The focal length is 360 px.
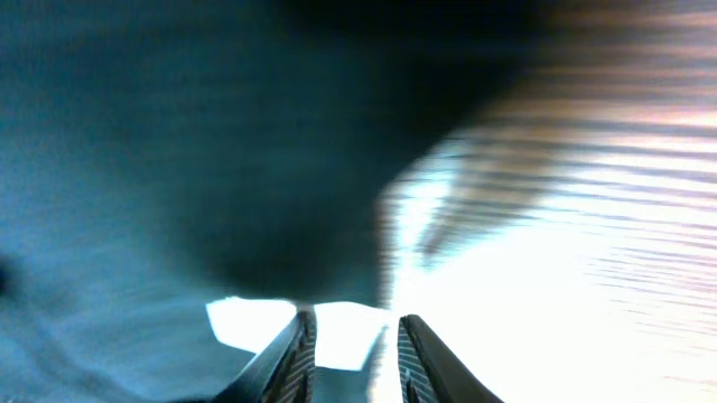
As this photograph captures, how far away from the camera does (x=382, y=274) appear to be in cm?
10.3

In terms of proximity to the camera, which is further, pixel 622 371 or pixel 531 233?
pixel 622 371

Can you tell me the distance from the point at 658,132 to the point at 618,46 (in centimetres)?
1.8

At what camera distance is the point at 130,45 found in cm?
7.3

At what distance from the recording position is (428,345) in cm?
7.2

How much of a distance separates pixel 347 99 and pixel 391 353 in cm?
9.3

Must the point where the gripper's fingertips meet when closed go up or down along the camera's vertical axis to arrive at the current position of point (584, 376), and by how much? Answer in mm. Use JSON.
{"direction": "down", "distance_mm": 20}

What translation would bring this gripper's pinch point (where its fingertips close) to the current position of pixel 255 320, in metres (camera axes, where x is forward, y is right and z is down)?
(0.030, -0.034, 0.007)

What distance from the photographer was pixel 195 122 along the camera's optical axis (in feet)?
0.271

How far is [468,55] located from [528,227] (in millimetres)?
42

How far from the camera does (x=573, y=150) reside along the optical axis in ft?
0.224

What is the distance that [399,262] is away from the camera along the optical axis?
0.100m

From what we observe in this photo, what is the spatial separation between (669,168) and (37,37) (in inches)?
5.05

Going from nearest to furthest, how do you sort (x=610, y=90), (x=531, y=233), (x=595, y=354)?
(x=610, y=90), (x=531, y=233), (x=595, y=354)

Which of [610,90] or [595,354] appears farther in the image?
[595,354]

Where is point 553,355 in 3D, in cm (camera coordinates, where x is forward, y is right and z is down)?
(10.9, 6.0, 4.7)

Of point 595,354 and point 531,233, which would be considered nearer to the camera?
point 531,233

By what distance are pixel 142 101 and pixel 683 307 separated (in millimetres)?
134

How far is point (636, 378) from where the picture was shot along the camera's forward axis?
10.6 centimetres

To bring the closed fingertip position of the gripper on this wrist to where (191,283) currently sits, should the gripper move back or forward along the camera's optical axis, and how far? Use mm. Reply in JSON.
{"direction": "forward", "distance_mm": 22}

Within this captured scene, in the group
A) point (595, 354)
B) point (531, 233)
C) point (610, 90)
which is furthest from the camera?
point (595, 354)

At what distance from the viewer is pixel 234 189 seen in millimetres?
92

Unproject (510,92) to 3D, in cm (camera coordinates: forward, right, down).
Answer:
(6.5, 2.8, -1.9)

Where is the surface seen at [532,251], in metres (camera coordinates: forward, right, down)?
(0.086, 0.042, 0.012)

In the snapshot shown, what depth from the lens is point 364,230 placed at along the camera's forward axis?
0.307 feet

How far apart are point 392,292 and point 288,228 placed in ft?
0.120

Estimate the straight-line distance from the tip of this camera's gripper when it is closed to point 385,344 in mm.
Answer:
35
